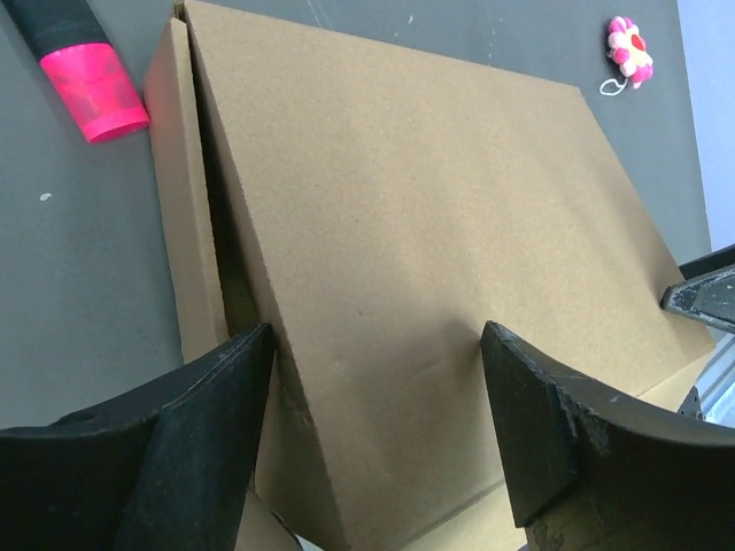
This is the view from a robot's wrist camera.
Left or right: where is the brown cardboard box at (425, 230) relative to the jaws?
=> right
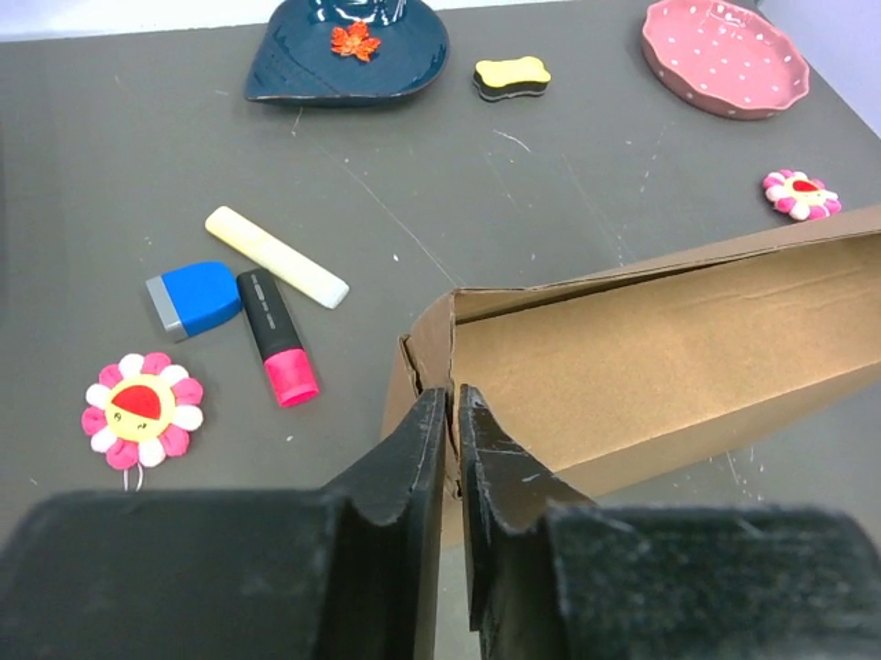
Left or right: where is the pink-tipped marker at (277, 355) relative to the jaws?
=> left
